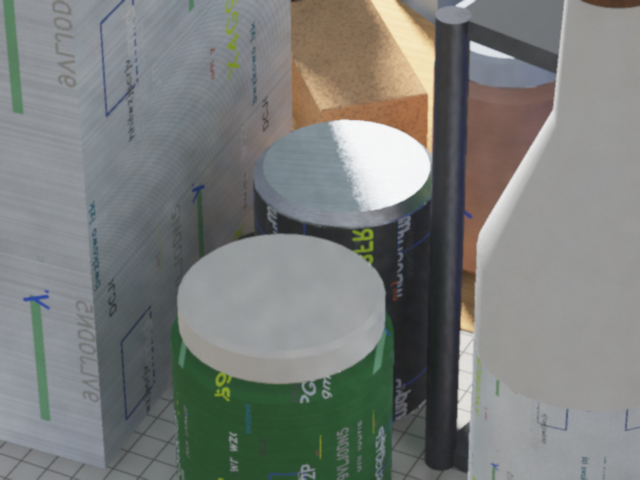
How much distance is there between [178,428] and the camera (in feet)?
3.021

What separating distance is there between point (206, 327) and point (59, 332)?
3.88 inches

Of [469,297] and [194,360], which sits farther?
[469,297]

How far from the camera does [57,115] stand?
89.9 centimetres

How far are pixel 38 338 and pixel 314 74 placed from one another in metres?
0.262

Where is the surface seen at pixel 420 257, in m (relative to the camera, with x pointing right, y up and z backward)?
(0.040, -0.007, -0.973)

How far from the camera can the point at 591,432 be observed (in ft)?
2.592

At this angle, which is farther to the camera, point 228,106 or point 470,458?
point 228,106

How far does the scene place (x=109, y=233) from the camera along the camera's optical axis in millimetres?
943

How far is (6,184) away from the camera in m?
0.928

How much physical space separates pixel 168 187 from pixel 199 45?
0.058 m

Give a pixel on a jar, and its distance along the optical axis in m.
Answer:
(282,364), 0.872 m

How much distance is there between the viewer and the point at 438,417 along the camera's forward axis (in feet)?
3.200

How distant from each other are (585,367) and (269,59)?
32.4cm

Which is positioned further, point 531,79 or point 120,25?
point 531,79

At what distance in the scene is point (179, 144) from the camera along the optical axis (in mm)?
988

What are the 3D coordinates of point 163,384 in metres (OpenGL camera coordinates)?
(-0.065, -0.060, -1.029)

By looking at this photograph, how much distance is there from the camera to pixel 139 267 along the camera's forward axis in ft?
3.208
